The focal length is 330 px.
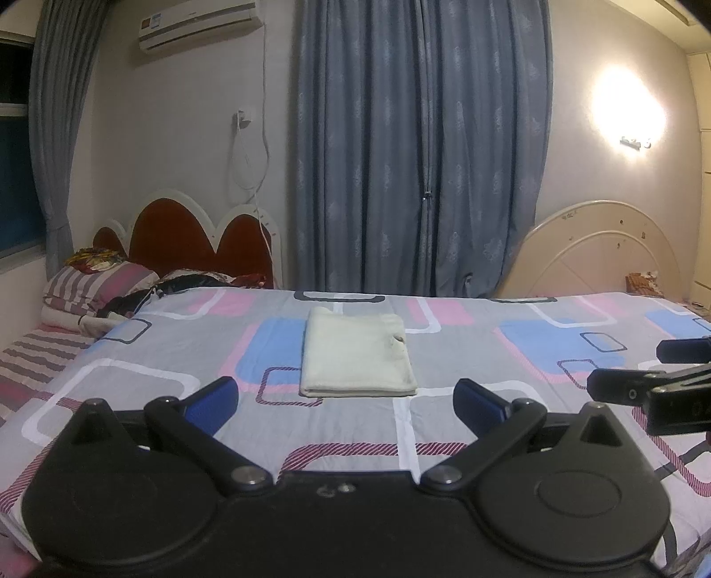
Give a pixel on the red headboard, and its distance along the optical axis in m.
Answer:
(196, 240), 1.722 m

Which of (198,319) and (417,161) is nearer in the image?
(198,319)

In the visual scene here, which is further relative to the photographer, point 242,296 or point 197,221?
point 197,221

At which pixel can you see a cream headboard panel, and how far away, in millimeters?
(600, 254), 1625 millimeters

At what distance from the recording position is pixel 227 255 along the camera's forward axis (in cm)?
174.5

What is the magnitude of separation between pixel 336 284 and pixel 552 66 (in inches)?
72.76

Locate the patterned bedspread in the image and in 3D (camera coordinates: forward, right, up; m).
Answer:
(511,356), at (0.618, 0.342, -0.107)

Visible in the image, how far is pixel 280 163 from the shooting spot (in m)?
1.655

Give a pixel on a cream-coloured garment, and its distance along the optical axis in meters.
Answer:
[356, 358], 0.521 meters

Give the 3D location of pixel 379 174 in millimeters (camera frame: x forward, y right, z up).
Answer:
(1560, 164, 651)

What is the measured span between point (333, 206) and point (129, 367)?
1324 mm

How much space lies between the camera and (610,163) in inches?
57.11

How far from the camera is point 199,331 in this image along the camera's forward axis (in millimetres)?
618

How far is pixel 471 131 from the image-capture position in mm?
1459

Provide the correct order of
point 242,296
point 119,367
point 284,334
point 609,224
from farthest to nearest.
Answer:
point 609,224 > point 242,296 > point 284,334 > point 119,367

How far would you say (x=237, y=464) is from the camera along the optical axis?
0.064 m

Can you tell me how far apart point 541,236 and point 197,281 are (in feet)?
5.968

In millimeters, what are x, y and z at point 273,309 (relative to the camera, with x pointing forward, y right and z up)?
(760, -170, -10)

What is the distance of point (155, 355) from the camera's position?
0.511 m

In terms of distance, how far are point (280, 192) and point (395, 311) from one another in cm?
117.9

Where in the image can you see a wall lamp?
(631, 111)

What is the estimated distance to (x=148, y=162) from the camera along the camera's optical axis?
162.1 cm
